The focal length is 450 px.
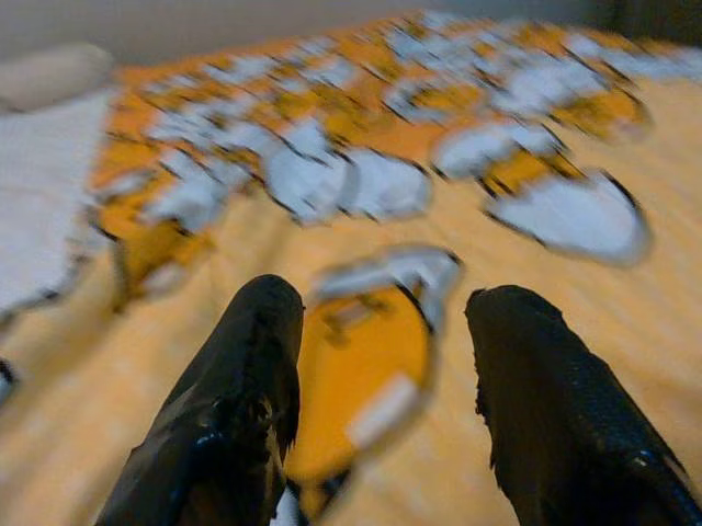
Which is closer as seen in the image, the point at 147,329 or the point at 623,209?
the point at 147,329

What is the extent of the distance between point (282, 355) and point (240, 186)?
39.9 centimetres

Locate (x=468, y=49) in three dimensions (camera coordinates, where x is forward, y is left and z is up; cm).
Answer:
(84.3, -22.4, 40.0)

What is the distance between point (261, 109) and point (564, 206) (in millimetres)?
510

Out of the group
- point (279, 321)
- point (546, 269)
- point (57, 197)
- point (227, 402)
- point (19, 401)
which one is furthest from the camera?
point (57, 197)

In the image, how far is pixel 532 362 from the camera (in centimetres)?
7.3

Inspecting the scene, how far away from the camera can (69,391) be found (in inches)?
10.42

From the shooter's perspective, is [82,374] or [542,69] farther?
[542,69]

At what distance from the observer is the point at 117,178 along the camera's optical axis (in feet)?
1.891

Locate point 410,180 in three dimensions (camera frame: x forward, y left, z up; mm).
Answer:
(446, -59, 79)

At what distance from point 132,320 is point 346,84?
0.561m

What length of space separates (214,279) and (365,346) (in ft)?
0.432

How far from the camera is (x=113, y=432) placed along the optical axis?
9.72 inches

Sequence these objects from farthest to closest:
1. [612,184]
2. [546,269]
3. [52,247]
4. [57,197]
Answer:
[57,197] → [52,247] → [612,184] → [546,269]

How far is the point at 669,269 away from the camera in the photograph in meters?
0.306

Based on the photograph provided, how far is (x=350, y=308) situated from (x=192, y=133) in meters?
0.470

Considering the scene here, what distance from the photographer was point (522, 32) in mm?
882

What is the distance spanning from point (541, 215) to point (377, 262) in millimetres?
145

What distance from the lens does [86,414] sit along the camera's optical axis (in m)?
0.254

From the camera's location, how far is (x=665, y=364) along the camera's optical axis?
25.8 cm

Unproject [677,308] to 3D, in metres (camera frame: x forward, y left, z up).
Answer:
(0.282, -0.208, -0.032)

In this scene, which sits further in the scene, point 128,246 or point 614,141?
point 614,141

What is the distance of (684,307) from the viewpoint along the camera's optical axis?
0.926 feet
